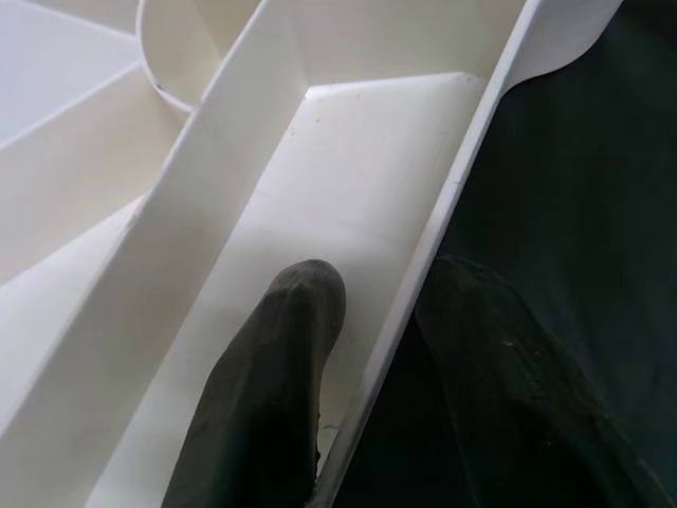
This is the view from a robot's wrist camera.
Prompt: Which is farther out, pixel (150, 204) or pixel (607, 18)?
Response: The more distant is pixel (607, 18).

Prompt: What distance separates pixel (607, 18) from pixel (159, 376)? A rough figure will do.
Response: It comes to 7 inches.

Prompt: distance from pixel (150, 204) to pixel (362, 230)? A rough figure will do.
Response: approx 2 inches

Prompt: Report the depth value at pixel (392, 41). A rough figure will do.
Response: Close to 6 inches.

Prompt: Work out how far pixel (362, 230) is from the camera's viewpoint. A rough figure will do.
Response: It's roughly 5 inches from the lens.

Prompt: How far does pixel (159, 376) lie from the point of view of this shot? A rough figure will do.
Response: I'd say 5 inches.

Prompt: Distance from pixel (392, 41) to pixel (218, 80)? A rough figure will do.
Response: 2 inches

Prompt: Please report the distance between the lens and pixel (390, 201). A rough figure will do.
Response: Depth: 5 inches.

